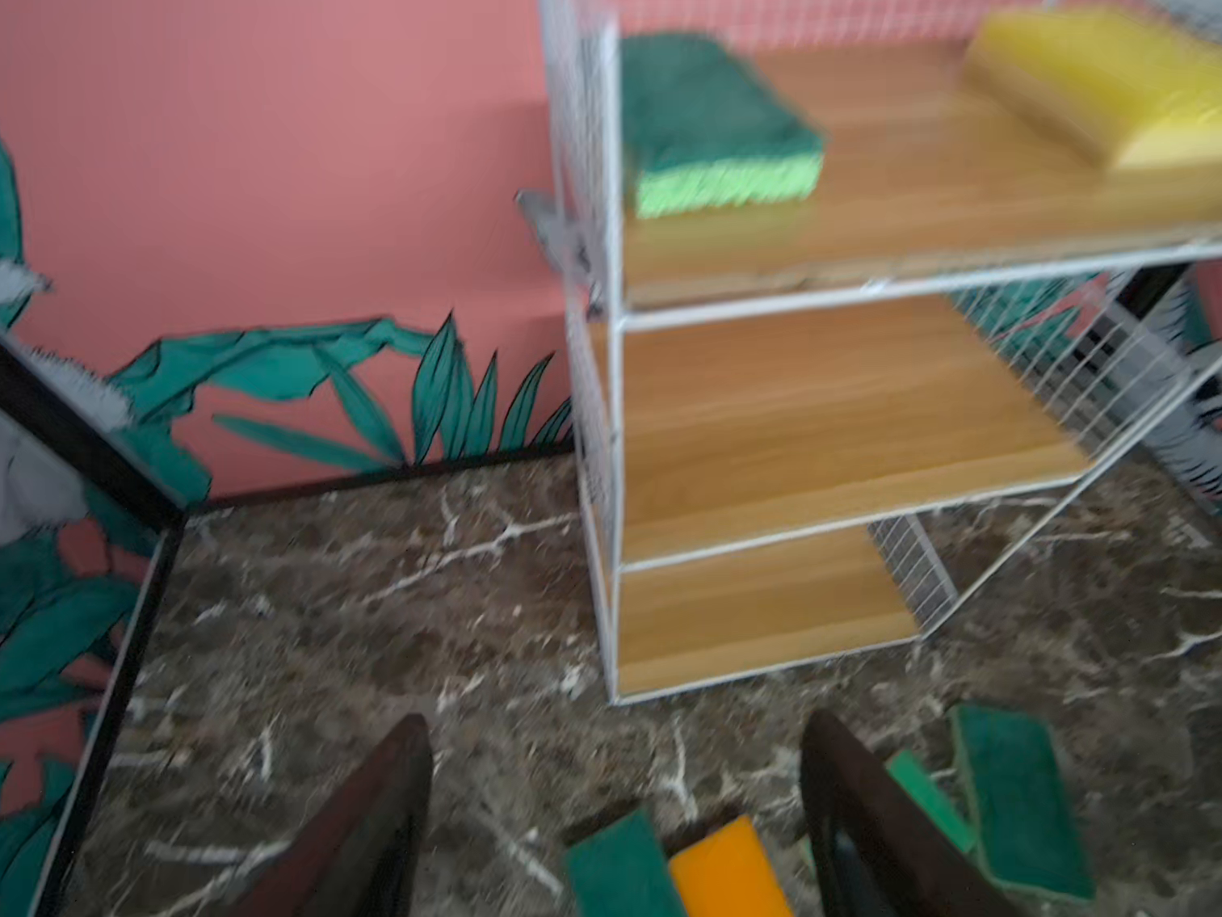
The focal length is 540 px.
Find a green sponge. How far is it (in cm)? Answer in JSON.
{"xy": [1007, 767], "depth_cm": 43.7}
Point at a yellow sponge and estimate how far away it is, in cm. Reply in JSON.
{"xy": [727, 885], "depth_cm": 39.5}
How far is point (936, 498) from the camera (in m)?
0.321
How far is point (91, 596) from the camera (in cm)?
54.5
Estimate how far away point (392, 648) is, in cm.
52.2
